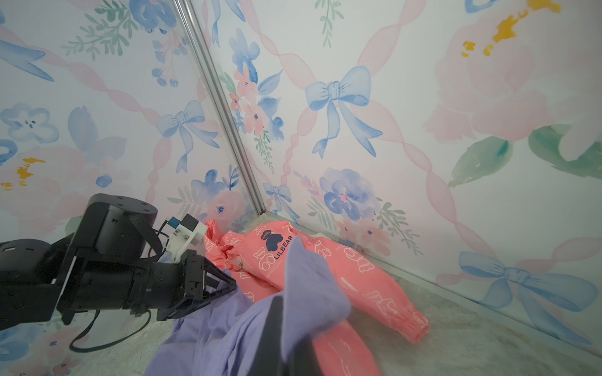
Compute the depth of the point at 131,110 in camera coordinates.
=> 53 centimeters
Find the distance between the point at 66,90 and the camera.
=> 44 centimeters
Ranking the point at 298,364 and the point at 494,36 by distance from the camera, which comes out farther?
=> the point at 494,36
Measure the straight-line distance from the point at 494,36 to the point at 66,90.
=> 73 centimeters
